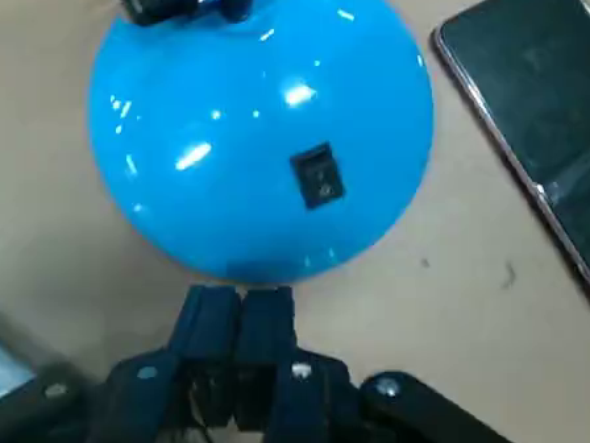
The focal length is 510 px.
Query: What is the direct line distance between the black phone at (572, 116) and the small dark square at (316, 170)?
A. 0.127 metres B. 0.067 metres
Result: A
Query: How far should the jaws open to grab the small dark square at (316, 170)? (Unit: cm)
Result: 1.5 centimetres
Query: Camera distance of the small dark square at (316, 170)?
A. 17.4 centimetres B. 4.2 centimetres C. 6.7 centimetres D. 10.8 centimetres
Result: A
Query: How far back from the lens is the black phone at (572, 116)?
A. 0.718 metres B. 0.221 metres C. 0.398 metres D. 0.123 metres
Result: B
